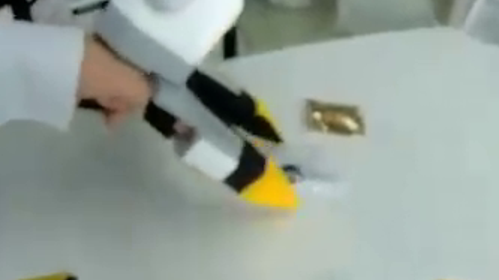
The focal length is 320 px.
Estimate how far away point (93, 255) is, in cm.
19.7
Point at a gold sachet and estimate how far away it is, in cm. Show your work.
Location: (334, 117)
Edges: (303, 114), (364, 123)
Span in the image = √((364 - 303)² + (123 - 114)²) = 62 px
Physical span ≈ 6.9 cm
Distance = focal length × physical span / span in the image = 320 × 6.9 / 62 = 35.6 cm
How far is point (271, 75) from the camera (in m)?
0.42
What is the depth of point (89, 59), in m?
0.17
